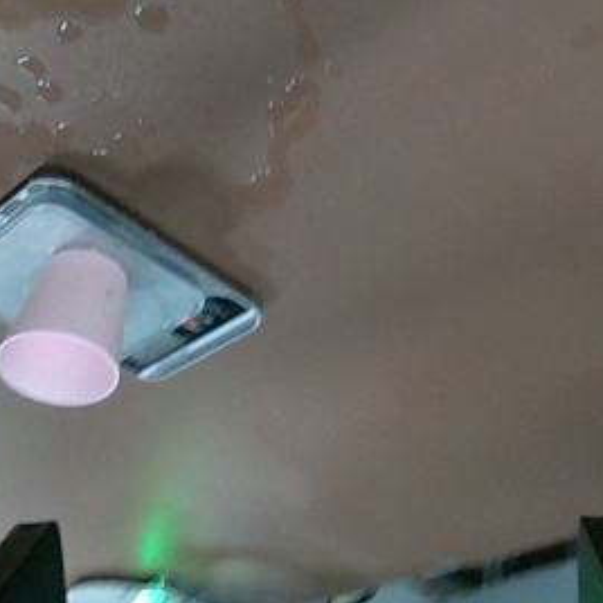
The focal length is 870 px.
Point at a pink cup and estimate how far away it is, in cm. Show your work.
Pixel: (57, 354)
Opposite edges: (40, 400), (111, 260)
Apparent span = √((111 − 40)² + (400 − 260)²) = 157 px
Real span ≈ 10.2 cm
Depth = focal length × real span ÷ apparent span = 870 × 10.2 ÷ 157 = 56.5 cm
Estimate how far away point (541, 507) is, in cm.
94.2
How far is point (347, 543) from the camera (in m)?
1.029
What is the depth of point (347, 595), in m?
1.150
